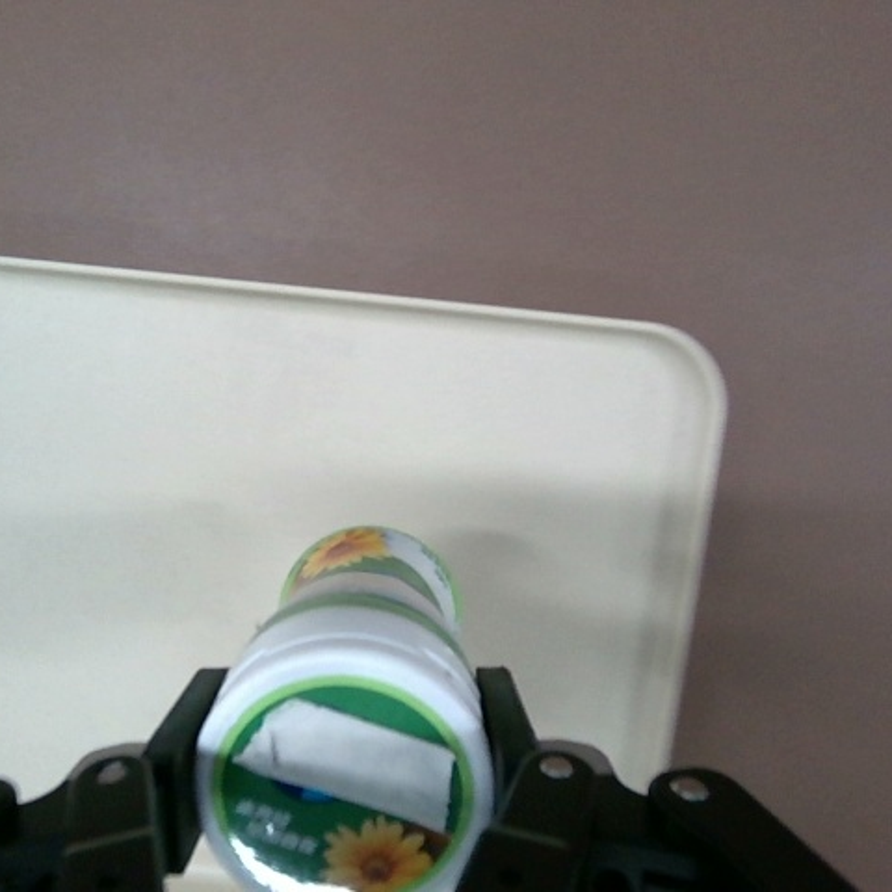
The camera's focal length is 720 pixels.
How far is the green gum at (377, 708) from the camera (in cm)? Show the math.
Actual span: about 4.7 cm
Edges: (210, 708), (480, 708)
Span in pixels = 480 - 210 = 270 px
Depth = focal length * actual span / span in pixels = 720 * 4.7 / 270 = 12.5 cm
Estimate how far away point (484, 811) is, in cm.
12.5
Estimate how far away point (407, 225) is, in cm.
28.5
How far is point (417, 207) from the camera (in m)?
0.284
